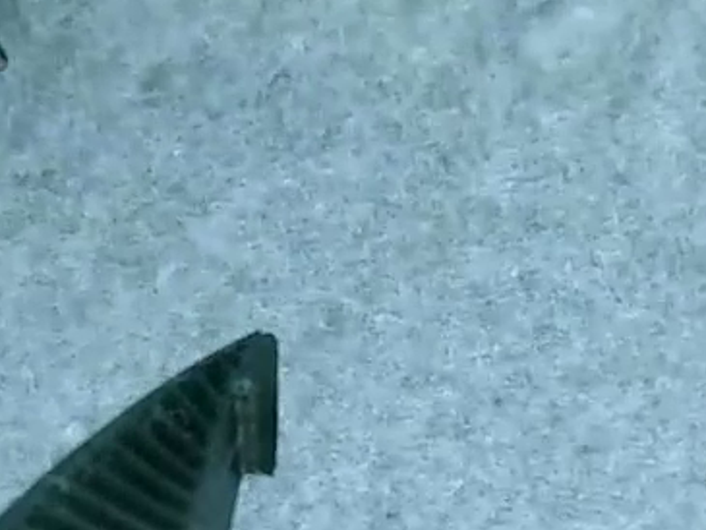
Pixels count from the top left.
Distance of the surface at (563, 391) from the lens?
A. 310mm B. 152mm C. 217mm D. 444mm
C

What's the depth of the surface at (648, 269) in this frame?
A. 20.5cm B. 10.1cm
A

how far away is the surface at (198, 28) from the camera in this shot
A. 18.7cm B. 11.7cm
A

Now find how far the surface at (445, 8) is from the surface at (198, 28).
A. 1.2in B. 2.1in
B

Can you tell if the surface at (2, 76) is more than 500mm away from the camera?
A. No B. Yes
A

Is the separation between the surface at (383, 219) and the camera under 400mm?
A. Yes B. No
A

